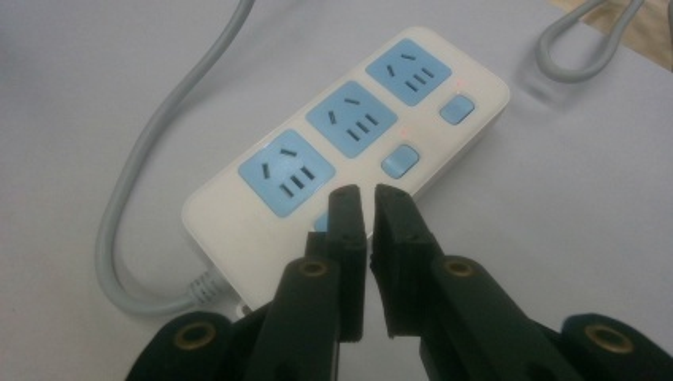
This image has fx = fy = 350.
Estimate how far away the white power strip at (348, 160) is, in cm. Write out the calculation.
Physical size ~ 16.5 cm
Endpoints: (216, 264), (475, 62)
Apparent size = sqrt((475 - 216)**2 + (264 - 62)**2) = 328 px
Depth = focal length * physical size / apparent size = 350 * 16.5 / 328 = 17.6 cm
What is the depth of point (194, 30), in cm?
23.7
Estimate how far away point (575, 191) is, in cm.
18.8
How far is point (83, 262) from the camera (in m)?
0.18
